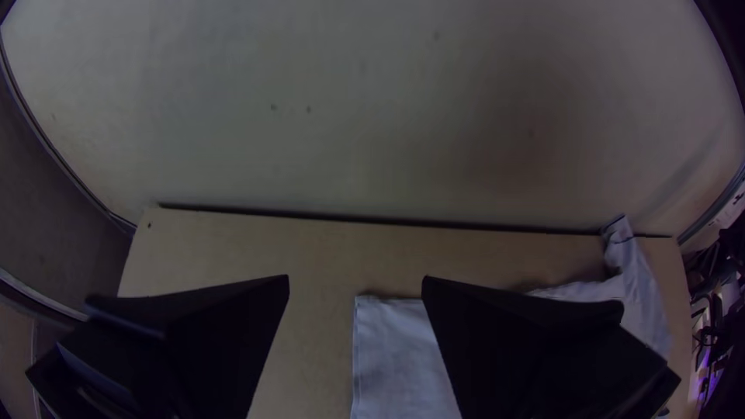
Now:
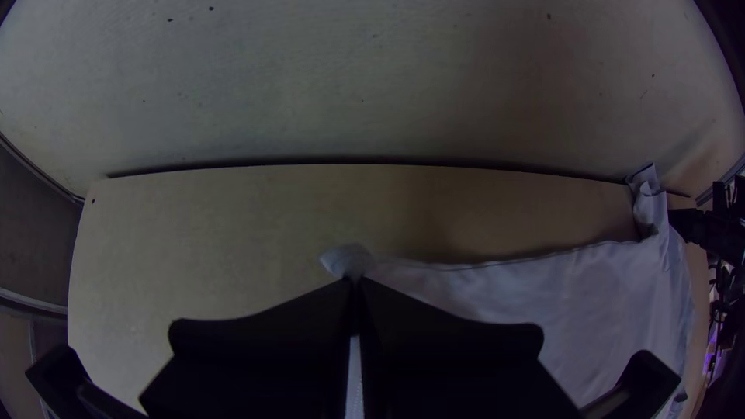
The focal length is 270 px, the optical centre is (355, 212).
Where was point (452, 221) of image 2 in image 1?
[456, 268]
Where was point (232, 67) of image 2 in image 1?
[315, 149]
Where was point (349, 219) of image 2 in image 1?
[386, 264]
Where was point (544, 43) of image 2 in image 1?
[529, 146]
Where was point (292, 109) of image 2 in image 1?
[351, 182]
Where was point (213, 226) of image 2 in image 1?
[281, 263]
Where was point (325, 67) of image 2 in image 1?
[382, 160]
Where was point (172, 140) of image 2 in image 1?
[243, 189]
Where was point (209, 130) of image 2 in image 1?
[279, 188]
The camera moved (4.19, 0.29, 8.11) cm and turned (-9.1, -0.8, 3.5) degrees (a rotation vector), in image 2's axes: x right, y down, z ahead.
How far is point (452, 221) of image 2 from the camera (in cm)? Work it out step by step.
Match in image 1: (456, 268)
Lens distortion: too large to triangulate
Depth by eye ≈ 20.0 cm
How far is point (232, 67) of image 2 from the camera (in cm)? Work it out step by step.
Match in image 1: (315, 149)
Lens distortion: too large to triangulate
Depth by eye ≈ 14.0 cm
